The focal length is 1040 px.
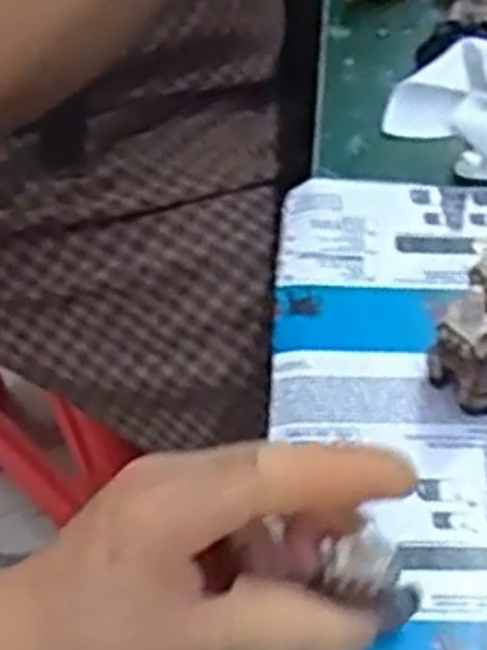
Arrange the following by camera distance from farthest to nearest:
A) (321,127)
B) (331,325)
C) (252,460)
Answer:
(321,127) → (331,325) → (252,460)

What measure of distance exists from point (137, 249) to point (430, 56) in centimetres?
21.7

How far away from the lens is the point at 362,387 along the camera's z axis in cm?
39.8

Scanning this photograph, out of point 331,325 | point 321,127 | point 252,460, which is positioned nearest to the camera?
point 252,460

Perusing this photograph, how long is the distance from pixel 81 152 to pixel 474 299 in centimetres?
34.8

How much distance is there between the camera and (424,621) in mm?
346

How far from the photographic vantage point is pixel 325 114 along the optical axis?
0.483 metres

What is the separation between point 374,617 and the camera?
320 millimetres

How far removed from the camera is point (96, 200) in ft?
2.044

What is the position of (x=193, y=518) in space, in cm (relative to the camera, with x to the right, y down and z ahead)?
(-1.5, 5.7, 30.5)

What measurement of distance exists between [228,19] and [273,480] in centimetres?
46.5

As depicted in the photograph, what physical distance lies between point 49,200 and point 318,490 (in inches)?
14.08

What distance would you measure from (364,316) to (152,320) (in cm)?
23.0

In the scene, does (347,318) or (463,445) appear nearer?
(463,445)

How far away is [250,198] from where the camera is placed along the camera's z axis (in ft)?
2.102

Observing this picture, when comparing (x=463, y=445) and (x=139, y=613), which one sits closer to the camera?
(x=139, y=613)

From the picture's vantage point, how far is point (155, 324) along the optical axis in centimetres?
62.6

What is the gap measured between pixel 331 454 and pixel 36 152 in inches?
15.01

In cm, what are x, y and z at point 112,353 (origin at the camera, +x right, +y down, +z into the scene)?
(-7.7, 1.9, 64.2)

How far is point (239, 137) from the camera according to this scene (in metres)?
0.672

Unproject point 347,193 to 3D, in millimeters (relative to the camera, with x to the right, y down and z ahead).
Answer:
(46, -56, 455)

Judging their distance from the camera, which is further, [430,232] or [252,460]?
[430,232]

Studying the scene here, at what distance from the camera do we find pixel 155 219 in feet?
2.060
